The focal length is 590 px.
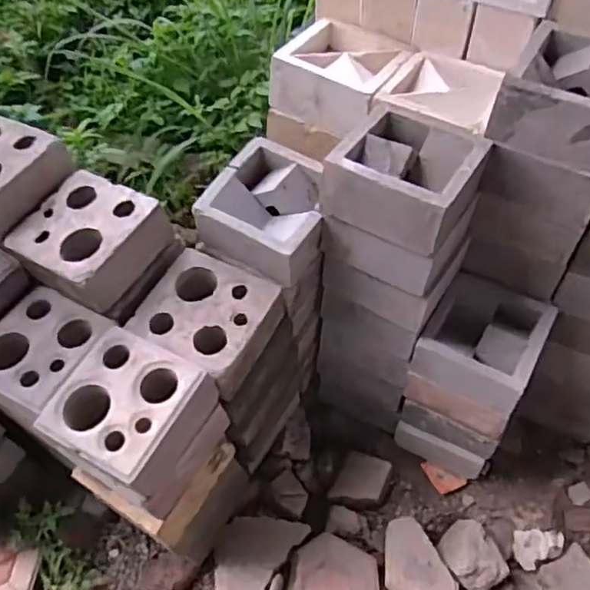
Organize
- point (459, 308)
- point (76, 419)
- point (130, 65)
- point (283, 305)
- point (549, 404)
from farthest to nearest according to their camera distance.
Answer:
point (130, 65) → point (549, 404) → point (459, 308) → point (283, 305) → point (76, 419)

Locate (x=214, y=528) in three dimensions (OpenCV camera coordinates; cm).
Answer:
(-16.6, 48.3, 119.4)

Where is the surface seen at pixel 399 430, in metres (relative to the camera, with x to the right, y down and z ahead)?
(0.238, 0.309, 1.327)

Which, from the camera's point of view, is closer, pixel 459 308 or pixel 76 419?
pixel 76 419

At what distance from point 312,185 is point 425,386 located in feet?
1.486

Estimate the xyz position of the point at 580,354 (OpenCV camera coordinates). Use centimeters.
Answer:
(56.2, 11.8, 116.4)

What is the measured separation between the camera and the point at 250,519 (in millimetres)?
1226

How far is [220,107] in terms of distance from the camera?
171.6cm

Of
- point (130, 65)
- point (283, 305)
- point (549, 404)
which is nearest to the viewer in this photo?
point (283, 305)

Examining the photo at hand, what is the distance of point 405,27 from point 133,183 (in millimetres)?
972

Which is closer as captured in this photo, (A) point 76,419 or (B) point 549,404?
(A) point 76,419

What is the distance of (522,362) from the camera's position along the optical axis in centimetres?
104.5

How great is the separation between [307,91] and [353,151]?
22.7 cm

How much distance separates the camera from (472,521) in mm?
1246

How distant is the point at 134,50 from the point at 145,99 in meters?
0.162

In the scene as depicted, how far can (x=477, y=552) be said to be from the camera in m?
1.160

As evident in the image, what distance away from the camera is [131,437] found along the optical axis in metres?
0.848

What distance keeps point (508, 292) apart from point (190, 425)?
65.4 cm

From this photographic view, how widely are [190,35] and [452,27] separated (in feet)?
3.382

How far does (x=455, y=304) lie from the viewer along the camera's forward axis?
115.3cm

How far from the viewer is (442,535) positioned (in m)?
1.269

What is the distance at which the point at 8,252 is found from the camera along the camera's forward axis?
102.1cm

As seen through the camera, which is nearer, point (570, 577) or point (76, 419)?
point (76, 419)
